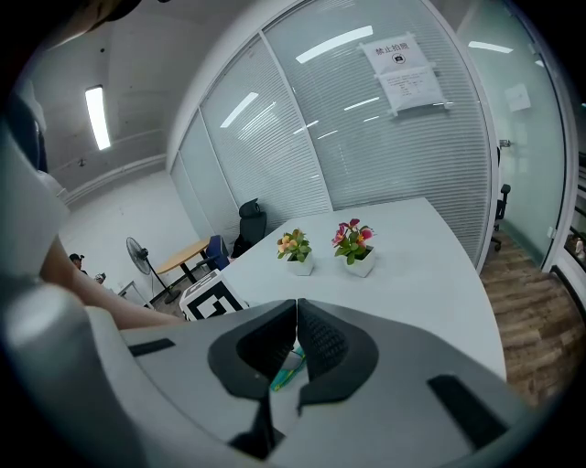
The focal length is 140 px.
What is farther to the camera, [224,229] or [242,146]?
[224,229]

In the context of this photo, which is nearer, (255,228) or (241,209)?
(255,228)

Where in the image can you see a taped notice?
(407, 74)

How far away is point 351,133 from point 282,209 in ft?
2.596

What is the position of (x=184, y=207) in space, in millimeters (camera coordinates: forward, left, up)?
(2626, 2570, 599)

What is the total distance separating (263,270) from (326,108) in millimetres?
985

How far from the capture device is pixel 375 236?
491 mm

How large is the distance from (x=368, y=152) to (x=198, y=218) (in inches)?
117.39

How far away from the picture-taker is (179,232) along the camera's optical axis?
2582mm

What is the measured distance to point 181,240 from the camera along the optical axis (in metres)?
2.627

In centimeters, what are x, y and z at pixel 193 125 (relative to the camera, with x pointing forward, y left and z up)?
(128.5, 135.5, 141.3)

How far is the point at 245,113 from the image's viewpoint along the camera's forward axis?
91.6 cm

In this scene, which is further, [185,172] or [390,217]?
[185,172]

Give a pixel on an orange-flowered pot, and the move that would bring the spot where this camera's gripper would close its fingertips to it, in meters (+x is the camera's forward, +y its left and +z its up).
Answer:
(295, 249), offset (0.288, -0.002, 0.007)

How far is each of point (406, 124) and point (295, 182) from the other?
2.677 feet

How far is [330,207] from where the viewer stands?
0.969 meters

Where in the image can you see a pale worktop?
(429, 256)

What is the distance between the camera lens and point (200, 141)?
1355 millimetres

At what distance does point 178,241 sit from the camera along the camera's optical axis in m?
2.561

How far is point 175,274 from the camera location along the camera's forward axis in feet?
8.294

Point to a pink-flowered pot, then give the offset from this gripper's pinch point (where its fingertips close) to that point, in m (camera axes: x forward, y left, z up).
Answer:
(356, 247), offset (0.191, -0.141, 0.021)
